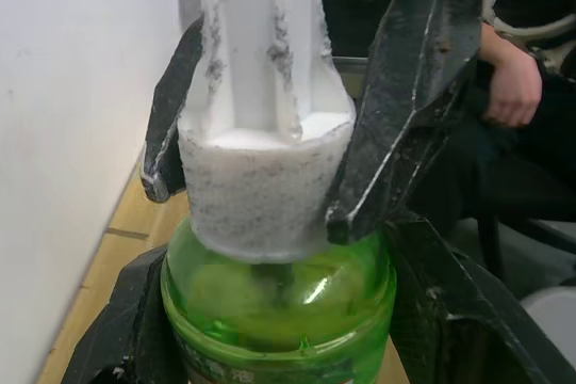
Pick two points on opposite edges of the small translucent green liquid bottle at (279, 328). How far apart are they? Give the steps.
Real span ~ 3.6 cm
Endpoints: (170, 321), (386, 336)
Span in pixels = sqrt((386 - 170)**2 + (336 - 321)**2) = 217 px
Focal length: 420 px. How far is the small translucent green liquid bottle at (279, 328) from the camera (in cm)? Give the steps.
Distance = focal length * real span / span in pixels = 420 * 3.6 / 217 = 7.0 cm
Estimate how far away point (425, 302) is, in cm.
6.4
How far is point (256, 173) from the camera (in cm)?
5.5
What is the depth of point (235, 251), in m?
0.061
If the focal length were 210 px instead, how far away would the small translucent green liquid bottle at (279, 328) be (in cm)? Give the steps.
Distance = focal length * real span / span in pixels = 210 * 3.6 / 217 = 3.5 cm
